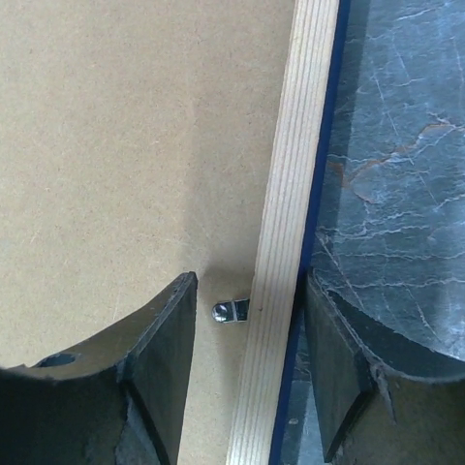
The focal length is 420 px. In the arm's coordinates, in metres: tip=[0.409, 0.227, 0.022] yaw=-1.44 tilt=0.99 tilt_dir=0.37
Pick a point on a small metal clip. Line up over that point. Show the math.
Small metal clip: pixel (229, 310)
Going straight down, the gripper lands at: (249, 281)
Offset right in the picture ≈ -0.010 m
Offset up in the picture ≈ -0.012 m
Picture right, in the arm's axes = (cos(yaw), sin(yaw)) = (cos(-1.44), sin(-1.44)) = (0.130, -0.991)
Picture up, in the arm's axes = (-sin(yaw), cos(yaw)) = (0.991, 0.130)
Move = offset right × picture right + offset up × picture up = -0.010 × (0.130, -0.991) + (-0.012) × (0.991, 0.130) = (-0.013, 0.008) m
Goal = tip + move = (0.409, 0.227) + (-0.013, 0.008) = (0.396, 0.235) m
Distance to move = √((-0.013)² + 0.008²) = 0.015 m
Lined up before moving (within 0.02 m)? 0.015 < 0.02, so yes
